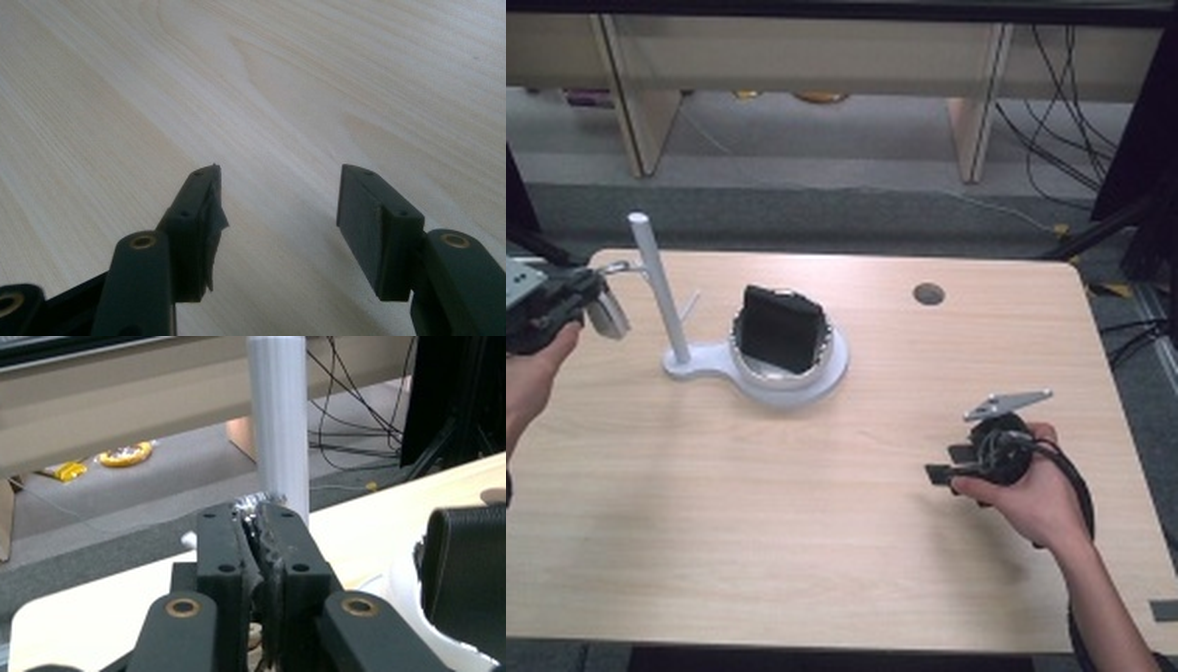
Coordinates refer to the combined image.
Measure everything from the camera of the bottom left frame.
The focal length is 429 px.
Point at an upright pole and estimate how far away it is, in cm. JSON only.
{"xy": [278, 421], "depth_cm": 15.2}
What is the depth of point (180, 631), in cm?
6.6
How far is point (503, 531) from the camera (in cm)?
23.8
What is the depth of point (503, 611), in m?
0.255
